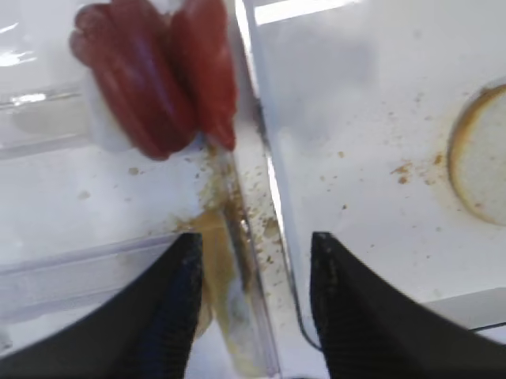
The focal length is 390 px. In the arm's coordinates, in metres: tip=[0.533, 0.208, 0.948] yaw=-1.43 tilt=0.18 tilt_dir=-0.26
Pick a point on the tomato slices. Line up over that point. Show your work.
Tomato slices: pixel (159, 75)
Where the gripper would land: (239, 175)
Error right in the picture: about -0.038 m
Error up in the picture: about 0.058 m
Picture right, in the arm's axes = (cos(yaw), sin(yaw)) = (cos(-1.43), sin(-1.43)) = (0.140, -0.990)
Picture up, in the arm's axes = (-sin(yaw), cos(yaw)) = (0.990, 0.140)
Move = error right * picture right + error up * picture up = -0.038 * (0.140, -0.990) + 0.058 * (0.990, 0.140) = (0.052, 0.046) m
Goal = tip + move = (0.533, 0.208) + (0.052, 0.046) = (0.585, 0.254) m
Distance to move = sqrt(0.052^2 + 0.046^2) = 0.069 m
Already lined up (within 0.02 m)? 0.069 >= 0.02, so no
